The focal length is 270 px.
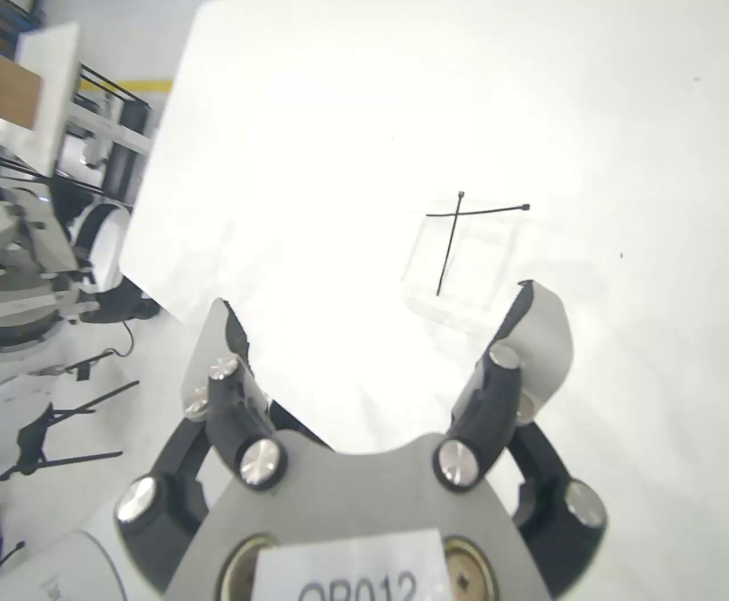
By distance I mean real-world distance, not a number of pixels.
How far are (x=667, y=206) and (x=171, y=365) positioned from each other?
2.02 metres

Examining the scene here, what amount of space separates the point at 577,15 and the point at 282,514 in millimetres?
386

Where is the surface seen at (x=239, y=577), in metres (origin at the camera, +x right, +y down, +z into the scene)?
(-0.023, 0.051, 0.044)

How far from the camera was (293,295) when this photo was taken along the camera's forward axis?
1.109 ft

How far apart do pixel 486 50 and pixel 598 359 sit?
303 mm

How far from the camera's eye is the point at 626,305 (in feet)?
0.65

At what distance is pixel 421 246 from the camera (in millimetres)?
271

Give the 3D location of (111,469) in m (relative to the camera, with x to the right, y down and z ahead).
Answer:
(-1.852, 1.316, 1.798)

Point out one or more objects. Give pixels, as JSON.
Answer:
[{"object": "small clear tray", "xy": [489, 256]}]

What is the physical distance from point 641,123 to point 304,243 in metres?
0.33

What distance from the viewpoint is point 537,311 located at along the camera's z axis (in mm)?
80

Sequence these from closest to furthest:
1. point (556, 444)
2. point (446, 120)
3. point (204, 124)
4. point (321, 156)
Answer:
1. point (556, 444)
2. point (446, 120)
3. point (321, 156)
4. point (204, 124)

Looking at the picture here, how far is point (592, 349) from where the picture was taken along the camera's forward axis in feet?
0.67

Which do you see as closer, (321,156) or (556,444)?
(556,444)

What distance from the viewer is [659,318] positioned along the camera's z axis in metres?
0.19

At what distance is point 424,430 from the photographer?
25.0 cm

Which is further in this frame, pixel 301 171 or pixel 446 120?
pixel 301 171

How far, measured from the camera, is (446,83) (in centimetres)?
27.1
